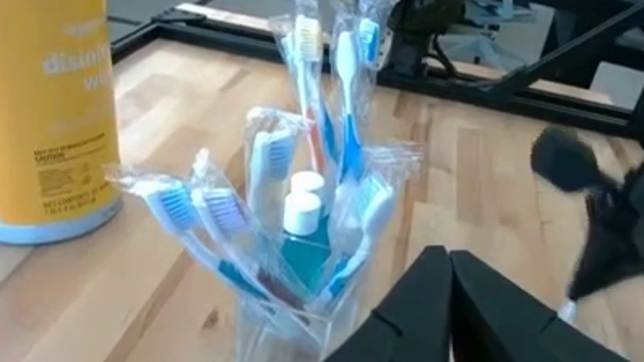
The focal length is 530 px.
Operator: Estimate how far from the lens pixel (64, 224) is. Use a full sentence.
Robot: The camera sees pixel (64, 224) at a depth of 432 mm.
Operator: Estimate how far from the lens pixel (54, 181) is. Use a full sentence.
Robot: The camera sees pixel (54, 181) at a depth of 410 mm.
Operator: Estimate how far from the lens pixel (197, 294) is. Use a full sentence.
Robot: The camera sees pixel (197, 294) at a depth of 404 mm.
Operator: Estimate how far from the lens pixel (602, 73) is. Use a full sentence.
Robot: The camera sees pixel (602, 73) at a depth of 831 mm.
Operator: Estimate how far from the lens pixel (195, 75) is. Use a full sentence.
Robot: The camera sees pixel (195, 75) at a depth of 723 mm.
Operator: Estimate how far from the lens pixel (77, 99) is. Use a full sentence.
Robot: The camera sees pixel (77, 99) at a depth of 389 mm.
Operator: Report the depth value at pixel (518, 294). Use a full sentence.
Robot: Looking through the camera, pixel (518, 294) is about 79 mm away.
